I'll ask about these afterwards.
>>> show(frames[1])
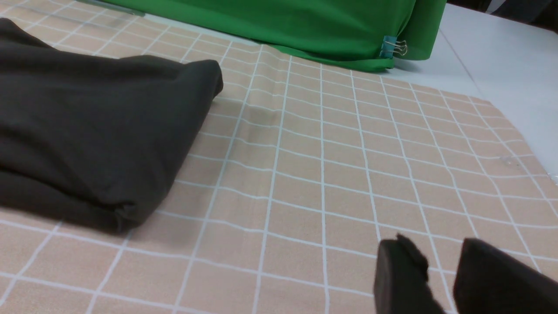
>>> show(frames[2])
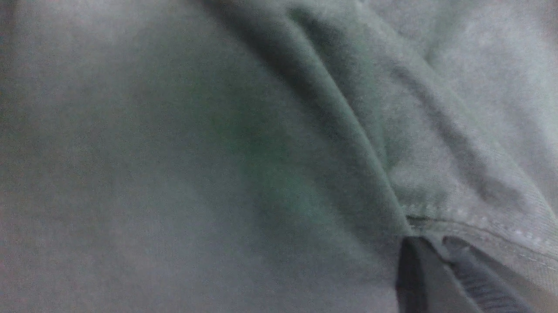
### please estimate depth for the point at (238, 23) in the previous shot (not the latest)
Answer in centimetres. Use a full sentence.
From the lens, the point at (238, 23) in the previous shot (not the latest) is about 62.5 centimeters away.

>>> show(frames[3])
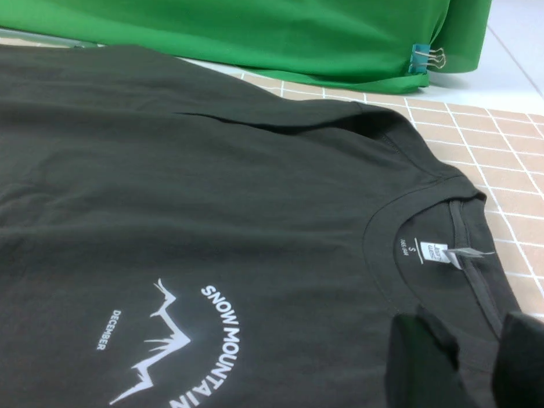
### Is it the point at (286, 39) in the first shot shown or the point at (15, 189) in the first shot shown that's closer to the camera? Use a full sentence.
Weighing the point at (286, 39) in the first shot shown against the point at (15, 189) in the first shot shown for camera distance, the nearer is the point at (15, 189) in the first shot shown.

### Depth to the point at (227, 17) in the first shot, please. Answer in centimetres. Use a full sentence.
Looking through the camera, the point at (227, 17) in the first shot is about 62.2 centimeters away.

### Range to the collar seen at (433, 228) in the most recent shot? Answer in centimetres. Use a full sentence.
The camera is separated from the collar seen at (433, 228) in the most recent shot by 30.5 centimeters.

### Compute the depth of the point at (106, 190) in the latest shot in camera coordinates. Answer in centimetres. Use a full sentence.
In camera coordinates, the point at (106, 190) in the latest shot has a depth of 29.6 centimeters.

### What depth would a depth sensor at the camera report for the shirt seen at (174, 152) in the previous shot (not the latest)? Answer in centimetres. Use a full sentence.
From the lens, the shirt seen at (174, 152) in the previous shot (not the latest) is about 14.5 centimeters away.

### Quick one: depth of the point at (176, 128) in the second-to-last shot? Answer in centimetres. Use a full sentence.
The camera is separated from the point at (176, 128) in the second-to-last shot by 14.5 centimeters.

